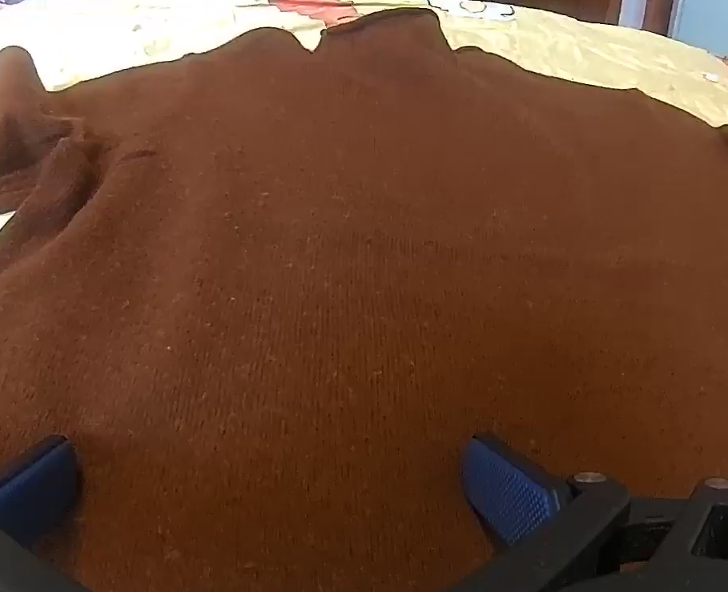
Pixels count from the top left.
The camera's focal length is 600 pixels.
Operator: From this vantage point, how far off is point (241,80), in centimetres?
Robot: 34.1
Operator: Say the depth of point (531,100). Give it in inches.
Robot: 14.3
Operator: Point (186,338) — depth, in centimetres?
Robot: 17.6
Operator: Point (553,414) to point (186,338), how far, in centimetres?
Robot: 11.2
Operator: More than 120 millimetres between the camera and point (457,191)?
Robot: yep
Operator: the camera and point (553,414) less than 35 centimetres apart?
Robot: yep
